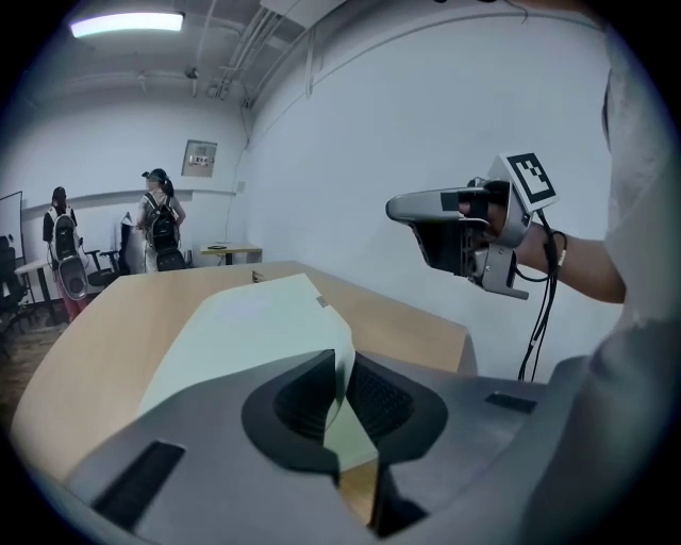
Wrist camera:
Distance from pixel [236, 275] to pixel [273, 278]?
[a] 34.7 cm
[b] 18.5 cm
b
how far is pixel [439, 345] from pixel [248, 229] in real life
[a] 236.7 cm
[b] 504.8 cm
a
What's the depth to pixel [248, 229]?
[a] 399.6 cm
[b] 799.4 cm
[c] 1599.2 cm
[d] 199.7 cm
d
Can you tell how far pixel [273, 278] is from the camera?
[a] 27.2 cm
[b] 43.6 cm
[c] 69.8 cm
[d] 16.9 cm
c
Identify the one closer to the camera: pixel [428, 327] or pixel [439, 345].
[a] pixel [428, 327]
[b] pixel [439, 345]
b
